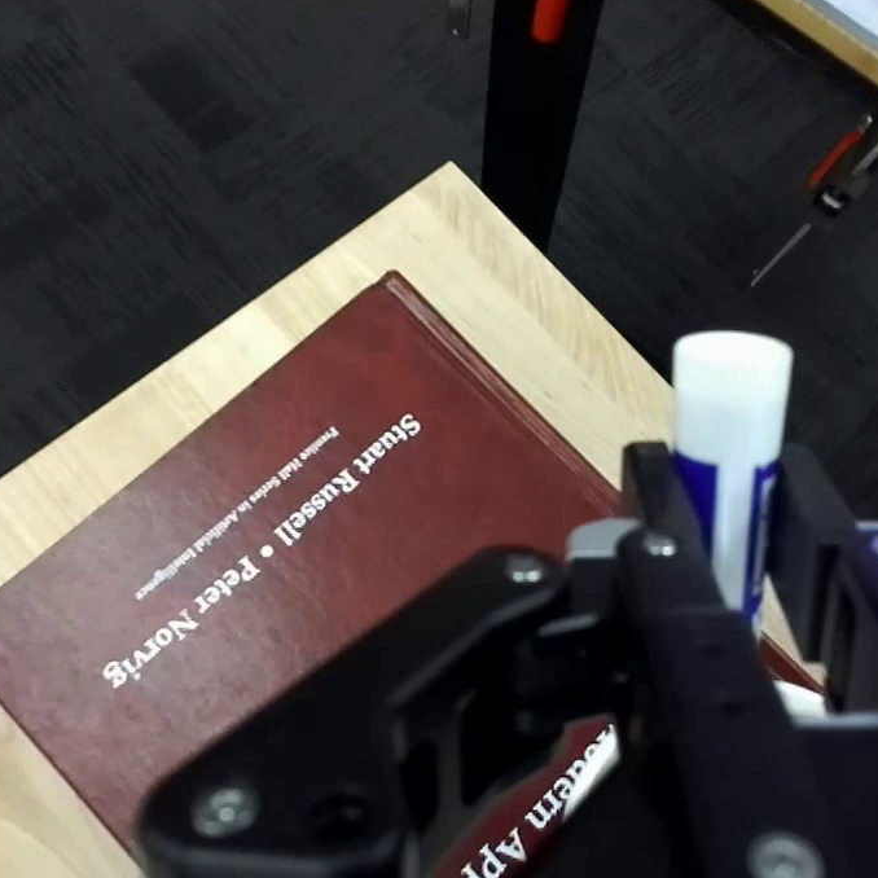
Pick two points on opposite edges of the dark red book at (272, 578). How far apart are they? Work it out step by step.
True span ≈ 19.4 cm
Opposite edges: (51, 759), (508, 386)
Span in the image = √((508 − 51)² + (759 − 386)²) = 590 px
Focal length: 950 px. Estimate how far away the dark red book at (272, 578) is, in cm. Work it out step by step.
Depth = focal length × true span / span in the image = 950 × 19.4 / 590 = 31.2 cm
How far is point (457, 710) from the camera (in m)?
0.10
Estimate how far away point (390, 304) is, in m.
0.36
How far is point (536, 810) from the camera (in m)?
0.31
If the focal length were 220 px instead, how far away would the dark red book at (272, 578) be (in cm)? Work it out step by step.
Depth = focal length × true span / span in the image = 220 × 19.4 / 590 = 7.2 cm
